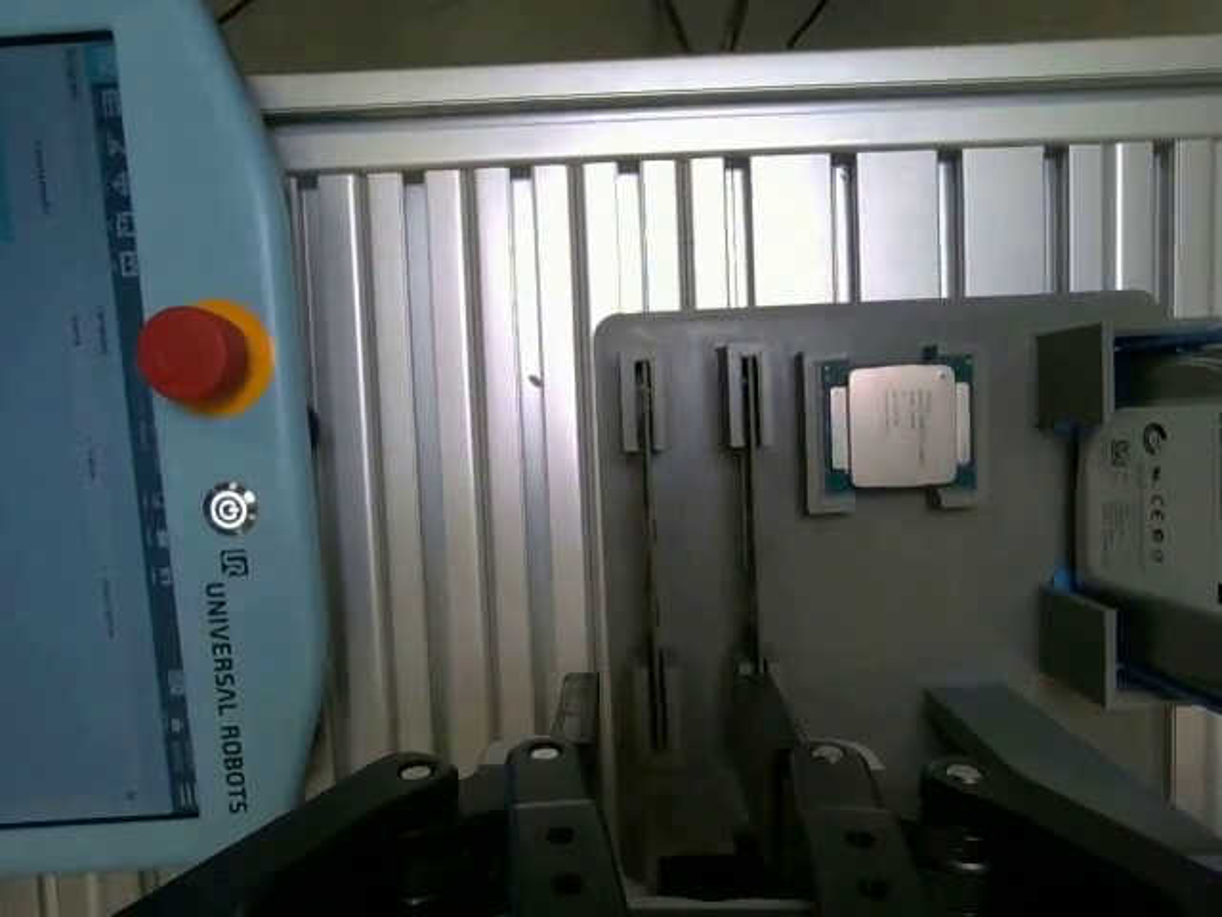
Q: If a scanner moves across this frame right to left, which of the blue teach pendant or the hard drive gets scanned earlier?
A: the hard drive
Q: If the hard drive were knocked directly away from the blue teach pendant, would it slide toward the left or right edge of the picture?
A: right
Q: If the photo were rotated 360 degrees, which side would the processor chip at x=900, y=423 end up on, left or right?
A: right
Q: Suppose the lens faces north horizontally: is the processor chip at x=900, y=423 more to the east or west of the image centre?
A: east
